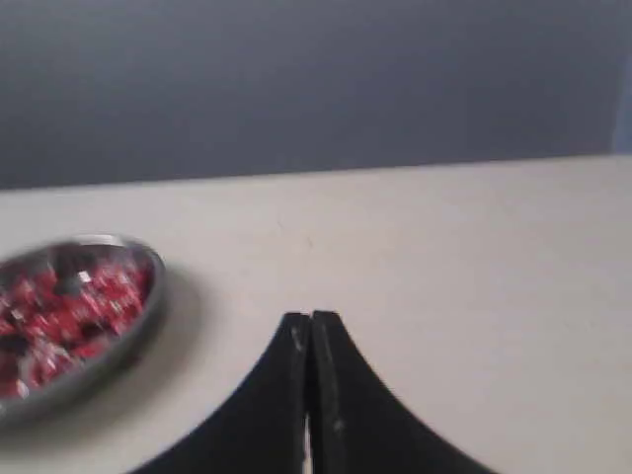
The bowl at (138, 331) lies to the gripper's left.
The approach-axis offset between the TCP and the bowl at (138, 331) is 0.230m.
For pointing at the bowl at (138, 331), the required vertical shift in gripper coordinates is down.
